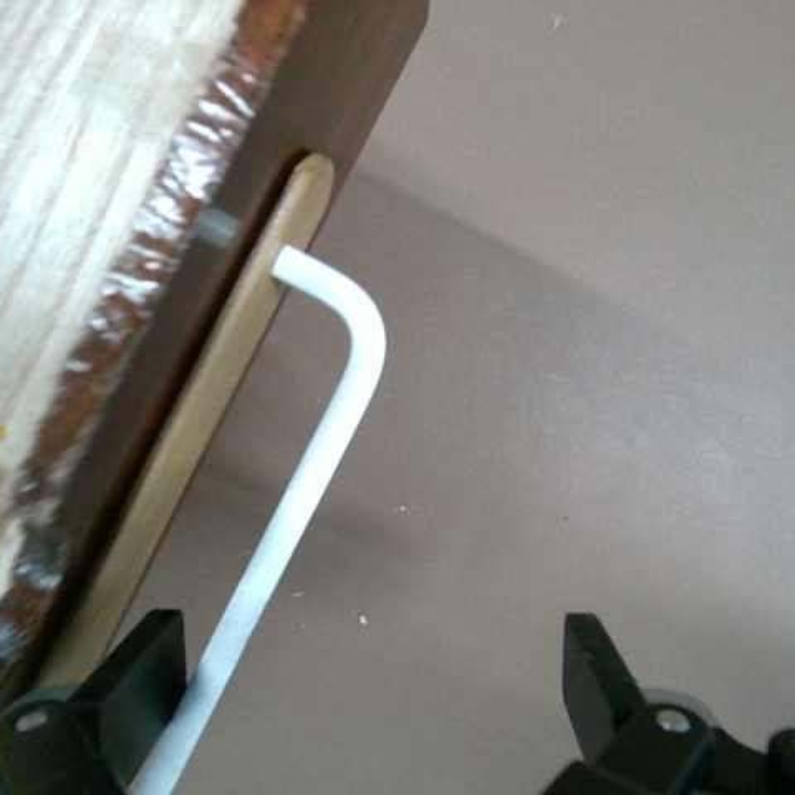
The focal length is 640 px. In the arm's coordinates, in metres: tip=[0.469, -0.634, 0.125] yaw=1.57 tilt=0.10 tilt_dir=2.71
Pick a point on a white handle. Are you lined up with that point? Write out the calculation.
White handle: pixel (302, 272)
Going straight down, the gripper lands at: (382, 540)
Gap right in the picture ≈ -0.012 m
Gap up in the picture ≈ 0.090 m
Picture right, in the arm's axes = (cos(yaw), sin(yaw)) = (cos(1.57), sin(1.57)) = (0.001, 1.000)
Picture up, in the arm's axes = (-sin(yaw), cos(yaw)) = (-1.000, 0.001)
Move = gap right × picture right + gap up × picture up = -0.012 × (0.001, 1.000) + 0.090 × (-1.000, 0.001) = (-0.090, -0.012) m
New position = tip + move = (0.469, -0.634) + (-0.090, -0.012) = (0.379, -0.646) m
Length of the move = √((-0.090)² + (-0.012)²) = 0.091 m
Lined up (within 0.02 m)? 0.091 ≥ 0.02, so no
